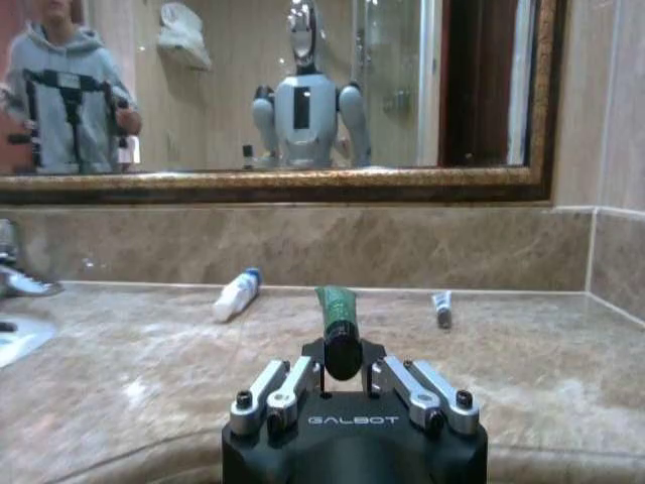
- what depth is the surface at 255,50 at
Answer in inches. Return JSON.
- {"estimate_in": 23.9}
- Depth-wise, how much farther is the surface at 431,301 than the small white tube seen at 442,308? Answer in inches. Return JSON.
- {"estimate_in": 3.4}
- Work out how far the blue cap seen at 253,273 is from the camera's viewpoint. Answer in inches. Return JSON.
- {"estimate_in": 24.5}
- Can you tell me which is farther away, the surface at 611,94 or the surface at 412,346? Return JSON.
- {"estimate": "surface at 611,94"}
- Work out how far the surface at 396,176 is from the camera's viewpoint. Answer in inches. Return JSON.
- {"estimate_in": 24.3}
